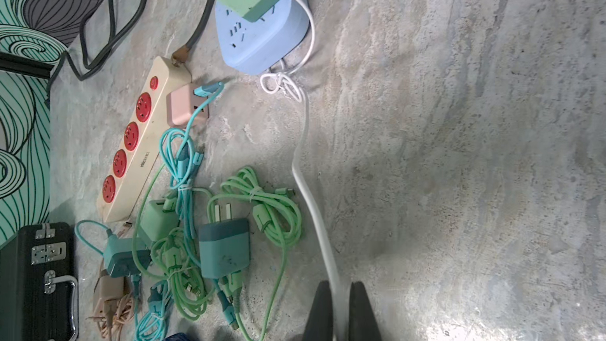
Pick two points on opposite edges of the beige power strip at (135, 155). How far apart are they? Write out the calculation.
True span ≈ 24.2 cm
Edge pixels: (108, 222), (174, 65)
Span in the image = sqrt((174 - 108)^2 + (222 - 65)^2) = 170 px
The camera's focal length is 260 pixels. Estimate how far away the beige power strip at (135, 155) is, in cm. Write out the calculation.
Depth = focal length * true span / span in the image = 260 * 24.2 / 170 = 37.0 cm
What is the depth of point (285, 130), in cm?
26.3
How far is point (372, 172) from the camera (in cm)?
21.5
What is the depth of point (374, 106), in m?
0.219
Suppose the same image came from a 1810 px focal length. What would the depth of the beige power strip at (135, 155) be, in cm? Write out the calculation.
Depth = focal length * true span / span in the image = 1810 * 24.2 / 170 = 257.7 cm
